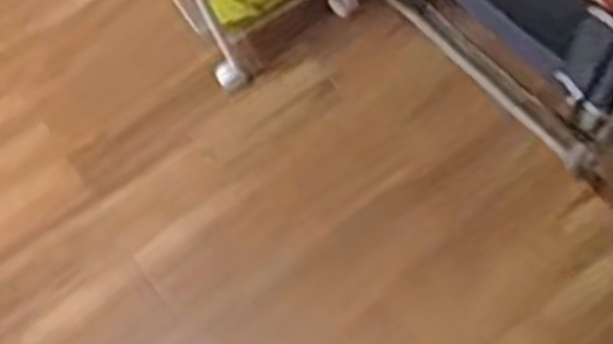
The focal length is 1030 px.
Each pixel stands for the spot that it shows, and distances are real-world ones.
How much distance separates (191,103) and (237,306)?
0.32m

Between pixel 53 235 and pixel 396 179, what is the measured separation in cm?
52.4

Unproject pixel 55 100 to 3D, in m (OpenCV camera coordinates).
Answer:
(-0.400, -0.116, 1.686)

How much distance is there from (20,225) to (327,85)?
510 millimetres

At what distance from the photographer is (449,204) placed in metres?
1.51

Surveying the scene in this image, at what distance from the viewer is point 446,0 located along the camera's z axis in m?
1.34

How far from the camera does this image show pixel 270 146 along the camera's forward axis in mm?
1566

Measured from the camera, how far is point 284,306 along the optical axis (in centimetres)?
156.7

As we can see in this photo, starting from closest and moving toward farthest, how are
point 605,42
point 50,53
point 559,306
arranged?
point 605,42, point 559,306, point 50,53

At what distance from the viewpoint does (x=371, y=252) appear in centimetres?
155.0

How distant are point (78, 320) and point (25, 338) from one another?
7.8 centimetres

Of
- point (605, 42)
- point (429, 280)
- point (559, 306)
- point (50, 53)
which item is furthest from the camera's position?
point (50, 53)

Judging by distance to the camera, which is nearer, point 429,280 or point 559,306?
point 559,306

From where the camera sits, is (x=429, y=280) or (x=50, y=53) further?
(x=50, y=53)

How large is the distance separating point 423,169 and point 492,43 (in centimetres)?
25.8

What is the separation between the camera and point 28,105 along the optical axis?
1.69 m

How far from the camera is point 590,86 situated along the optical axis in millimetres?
1213

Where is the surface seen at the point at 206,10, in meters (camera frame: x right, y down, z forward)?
(-0.142, -0.230, 1.479)

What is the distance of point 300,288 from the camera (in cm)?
156.6

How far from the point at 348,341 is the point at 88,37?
2.143 ft

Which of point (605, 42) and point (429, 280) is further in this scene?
point (429, 280)

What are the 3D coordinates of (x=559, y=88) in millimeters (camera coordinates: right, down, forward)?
(311, -103, 1254)

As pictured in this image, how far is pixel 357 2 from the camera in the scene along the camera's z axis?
1629 mm
